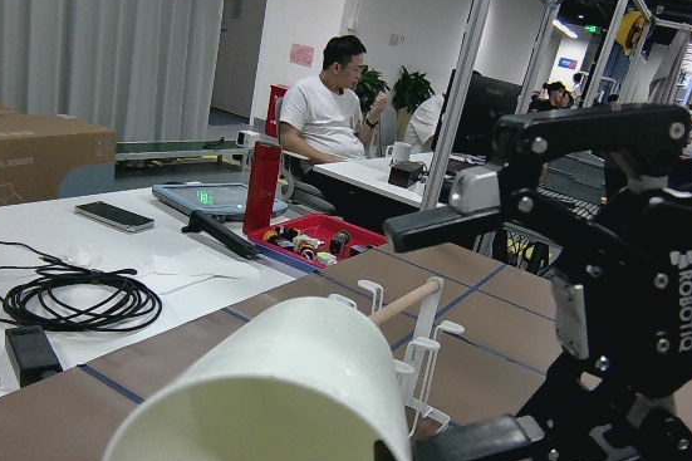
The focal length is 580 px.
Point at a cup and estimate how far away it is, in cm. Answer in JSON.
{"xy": [255, 441], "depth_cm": 19.6}
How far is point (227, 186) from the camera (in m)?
1.604
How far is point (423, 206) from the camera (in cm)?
141.8
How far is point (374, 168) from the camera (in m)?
2.406
